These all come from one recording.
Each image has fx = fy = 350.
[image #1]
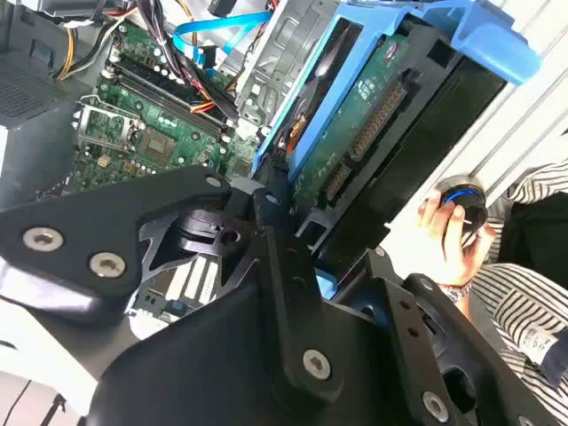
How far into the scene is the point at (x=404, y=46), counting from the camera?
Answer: 0.106 m.
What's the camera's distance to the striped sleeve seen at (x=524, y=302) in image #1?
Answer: 0.698 m.
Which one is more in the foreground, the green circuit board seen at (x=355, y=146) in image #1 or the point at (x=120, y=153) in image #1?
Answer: The green circuit board seen at (x=355, y=146) in image #1.
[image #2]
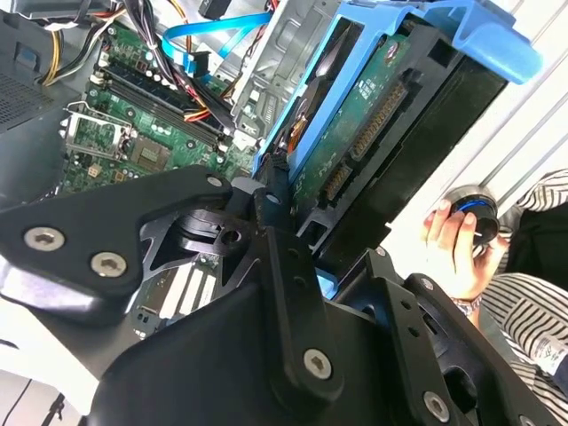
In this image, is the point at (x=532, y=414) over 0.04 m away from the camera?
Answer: Yes.
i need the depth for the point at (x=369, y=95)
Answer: 0.114 m.
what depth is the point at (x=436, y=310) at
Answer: 0.107 m.
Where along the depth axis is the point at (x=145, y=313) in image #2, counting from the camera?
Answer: 0.406 m.
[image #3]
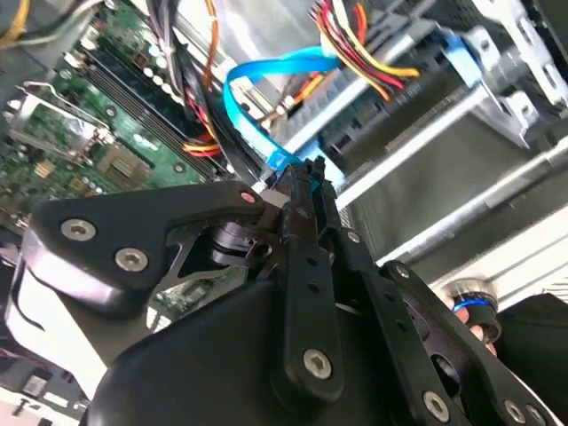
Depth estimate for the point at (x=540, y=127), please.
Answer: 0.154 m.
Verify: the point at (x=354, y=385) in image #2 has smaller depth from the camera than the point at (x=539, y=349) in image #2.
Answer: Yes.
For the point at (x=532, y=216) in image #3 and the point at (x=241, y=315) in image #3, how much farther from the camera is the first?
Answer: 0.093 m.
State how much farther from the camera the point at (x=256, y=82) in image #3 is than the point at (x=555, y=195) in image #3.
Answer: 0.141 m.
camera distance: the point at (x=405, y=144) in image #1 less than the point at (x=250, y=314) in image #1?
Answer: No.
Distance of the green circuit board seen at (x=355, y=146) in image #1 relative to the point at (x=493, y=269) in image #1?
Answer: 0.797 m.
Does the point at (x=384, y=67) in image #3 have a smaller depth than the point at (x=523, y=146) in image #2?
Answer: Yes.
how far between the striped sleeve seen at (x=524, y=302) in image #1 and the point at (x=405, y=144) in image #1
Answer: 0.767 m.
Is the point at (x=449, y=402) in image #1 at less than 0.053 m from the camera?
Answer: No.
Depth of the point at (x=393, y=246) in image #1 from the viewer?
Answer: 0.546 m.
